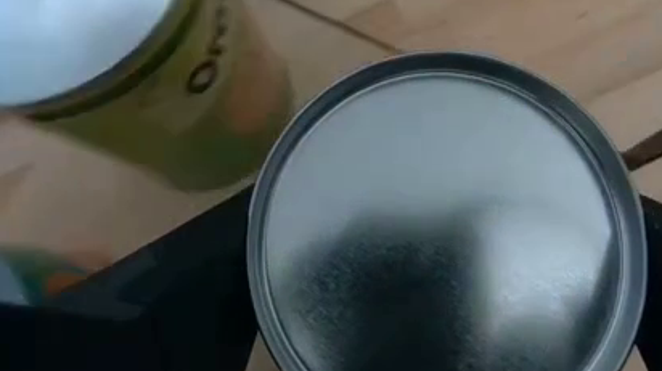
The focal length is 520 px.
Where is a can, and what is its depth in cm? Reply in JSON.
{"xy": [447, 230], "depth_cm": 9.0}
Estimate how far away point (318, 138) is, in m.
0.094
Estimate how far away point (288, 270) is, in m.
0.087
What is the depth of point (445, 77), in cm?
9.8
